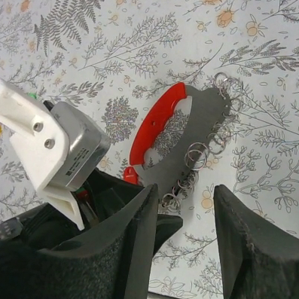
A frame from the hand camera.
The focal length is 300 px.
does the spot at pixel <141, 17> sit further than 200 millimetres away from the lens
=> Yes.
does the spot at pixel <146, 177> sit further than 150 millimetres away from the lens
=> Yes.
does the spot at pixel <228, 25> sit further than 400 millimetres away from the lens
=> No.
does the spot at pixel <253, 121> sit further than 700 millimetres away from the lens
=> No.
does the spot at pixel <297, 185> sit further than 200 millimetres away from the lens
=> Yes.
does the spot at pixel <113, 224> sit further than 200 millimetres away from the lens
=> No.
